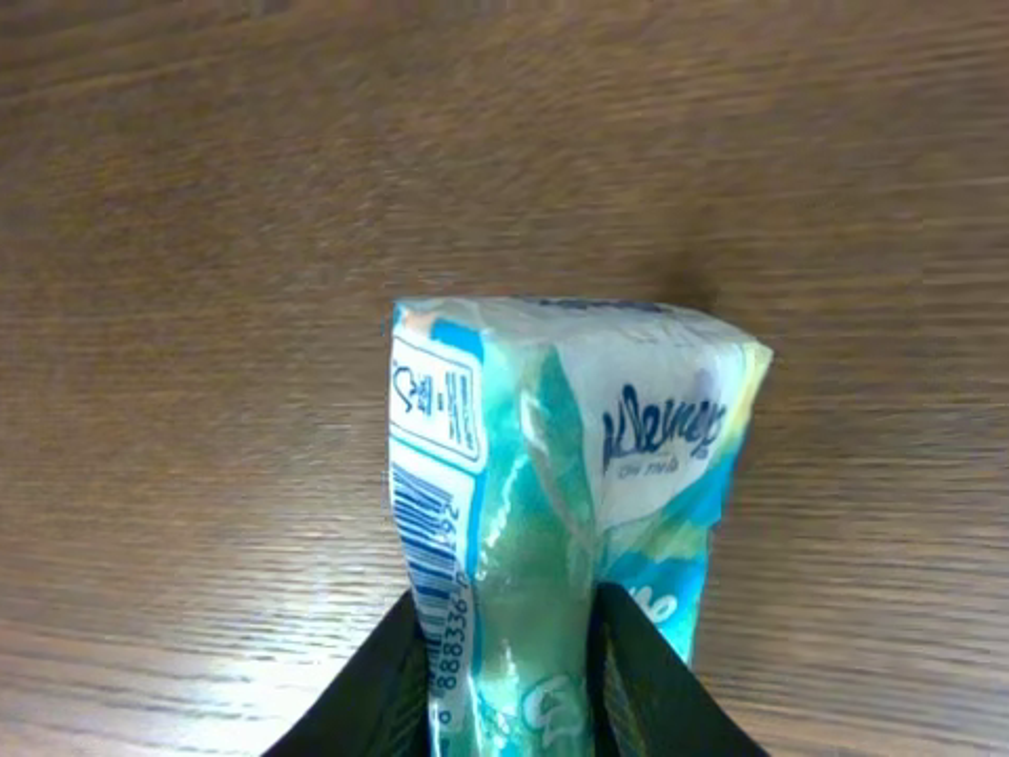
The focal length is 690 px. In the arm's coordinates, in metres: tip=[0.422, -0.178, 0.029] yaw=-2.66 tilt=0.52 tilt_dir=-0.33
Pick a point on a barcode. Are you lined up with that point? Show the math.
Barcode: pixel (425, 551)
Where the gripper would land: (514, 621)
Gap right in the picture: about -0.003 m
Gap up in the picture: about 0.015 m
Picture right, in the arm's axes = (cos(yaw), sin(yaw)) = (cos(-2.66), sin(-2.66)) = (-0.886, -0.463)
Picture up, in the arm's axes = (-sin(yaw), cos(yaw)) = (0.463, -0.886)
Move = gap right * picture right + gap up * picture up = -0.003 * (-0.886, -0.463) + 0.015 * (0.463, -0.886) = (0.010, -0.012) m
Goal = tip + move = (0.422, -0.178) + (0.010, -0.012) = (0.432, -0.190) m
Distance to move = sqrt(0.010^2 + (-0.012)^2) = 0.016 m
Lined up (within 0.02 m)? 0.016 < 0.02, so yes
